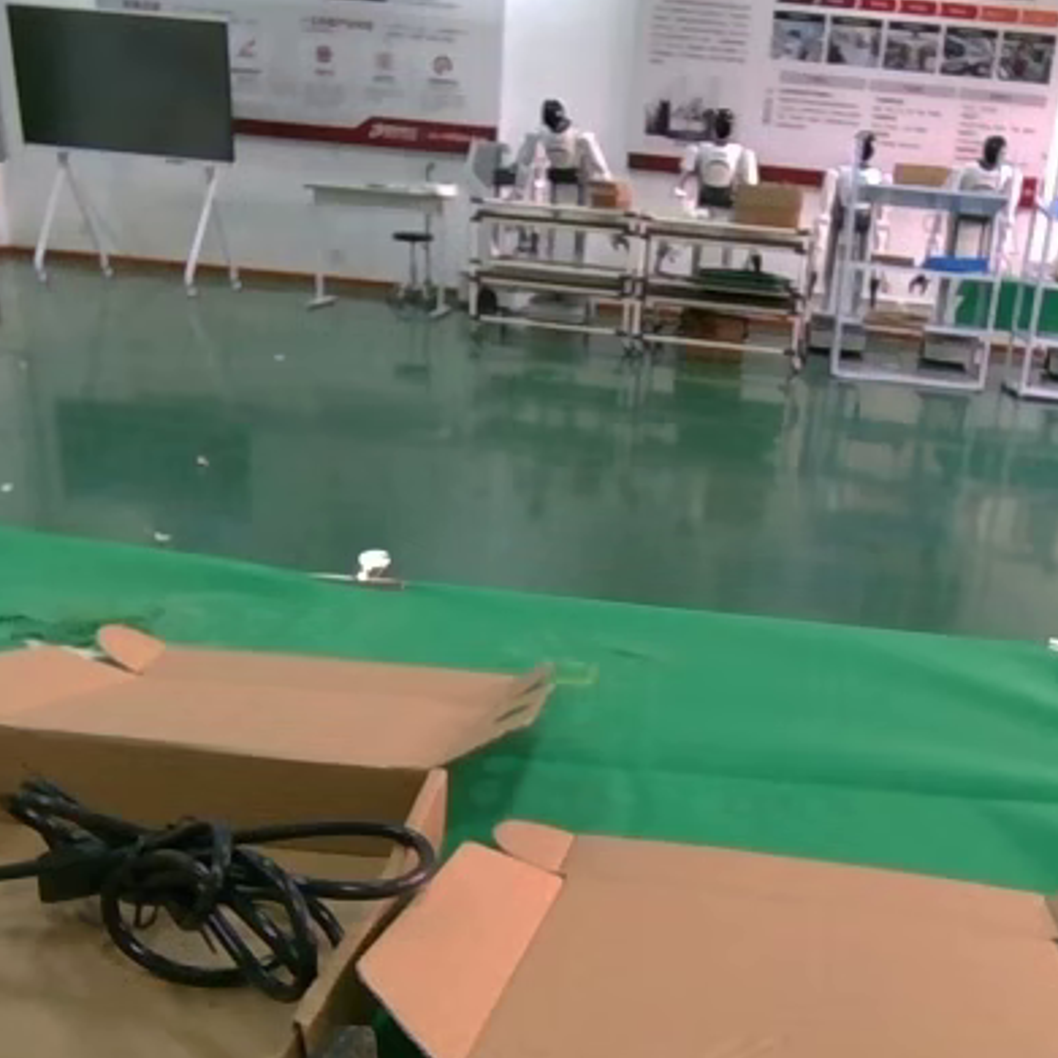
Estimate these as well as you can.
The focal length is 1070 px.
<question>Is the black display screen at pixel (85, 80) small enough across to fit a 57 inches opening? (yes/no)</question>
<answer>Yes.</answer>
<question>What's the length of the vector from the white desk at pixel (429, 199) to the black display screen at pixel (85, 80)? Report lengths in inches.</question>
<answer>80.2</answer>
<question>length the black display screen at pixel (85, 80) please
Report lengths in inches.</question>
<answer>48.4</answer>
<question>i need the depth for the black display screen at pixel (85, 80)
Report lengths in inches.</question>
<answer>240.4</answer>
